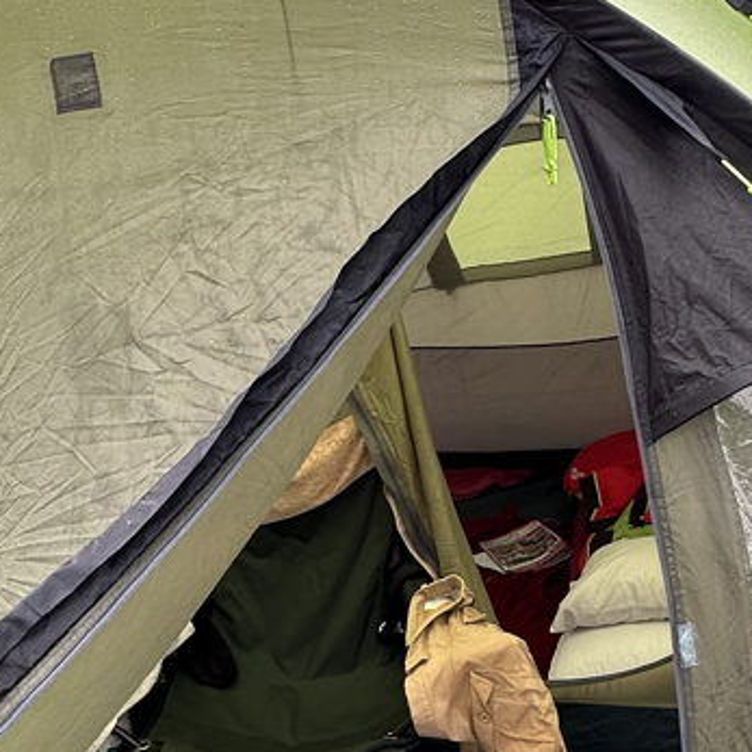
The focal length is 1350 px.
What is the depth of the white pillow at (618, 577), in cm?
313.9
